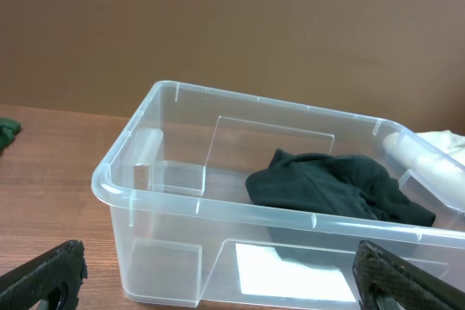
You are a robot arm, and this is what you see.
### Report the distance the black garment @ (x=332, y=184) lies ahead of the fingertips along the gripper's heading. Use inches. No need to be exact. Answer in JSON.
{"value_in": 10}

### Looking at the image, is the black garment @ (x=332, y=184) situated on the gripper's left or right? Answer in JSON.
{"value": "right"}

